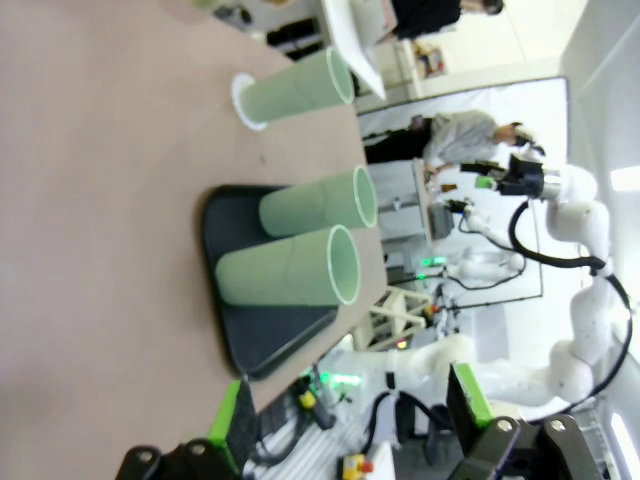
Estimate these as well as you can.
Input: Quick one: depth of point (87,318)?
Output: Approximately 27.2 cm
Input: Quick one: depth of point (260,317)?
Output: Approximately 50.4 cm
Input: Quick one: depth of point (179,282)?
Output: Approximately 38.3 cm
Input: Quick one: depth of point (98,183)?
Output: Approximately 29.9 cm
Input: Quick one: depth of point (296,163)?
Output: Approximately 67.0 cm
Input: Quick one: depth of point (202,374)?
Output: Approximately 39.1 cm
